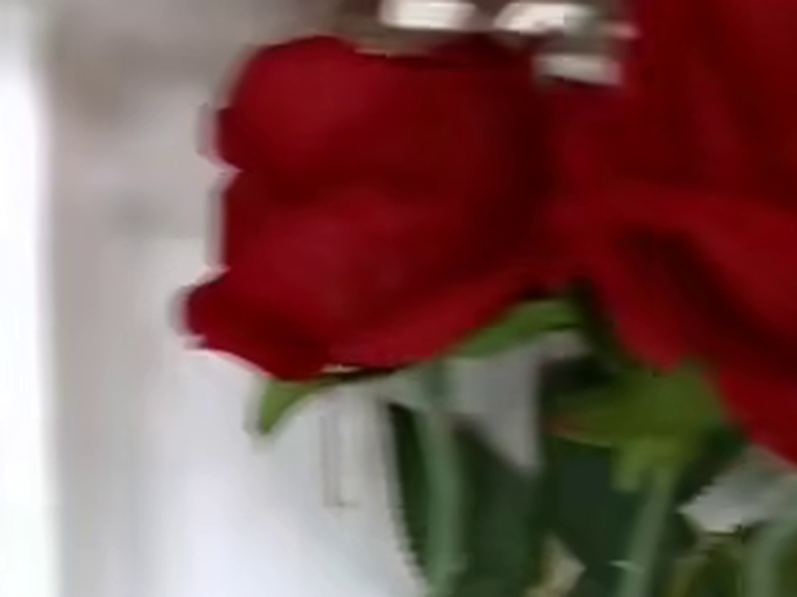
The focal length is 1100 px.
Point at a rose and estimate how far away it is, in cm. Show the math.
Location: (340, 204)
Edges: (223, 209), (542, 209)
Size in pixels = 542 - 223 = 319 px
Physical size: about 5.9 cm
Distance = focal length * physical size / size in pixels = 1100 * 5.9 / 319 = 20.3 cm
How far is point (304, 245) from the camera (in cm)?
19.3
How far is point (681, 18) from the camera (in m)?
0.150
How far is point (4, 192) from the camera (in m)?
0.205
